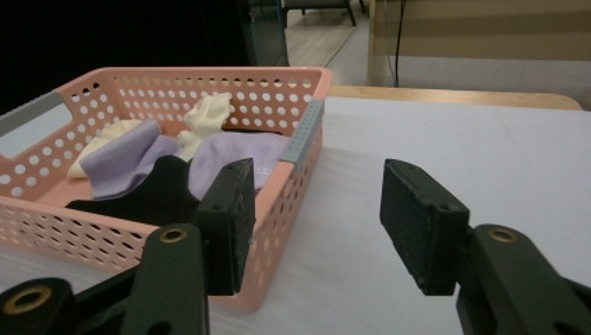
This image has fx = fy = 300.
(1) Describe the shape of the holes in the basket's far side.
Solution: They are small and round.
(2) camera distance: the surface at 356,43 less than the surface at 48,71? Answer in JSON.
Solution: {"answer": false}
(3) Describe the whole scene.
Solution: A pink perforated basket with grey handles sits on a white surface, holding cream, lilac and black pieces of fabric. The two dark fingers of a gripper reach in from the bottom of the view, with nothing between them. In the background there are a dark area, part of a floor, some furniture legs and a hanging cable.
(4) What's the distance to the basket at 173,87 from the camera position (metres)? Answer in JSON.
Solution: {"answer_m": 0.344}
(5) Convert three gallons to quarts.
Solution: 12 quarts
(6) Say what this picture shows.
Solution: A dark two-fingered gripper is open above a white surface, next to a pink plastic basket with some fabric items in it.
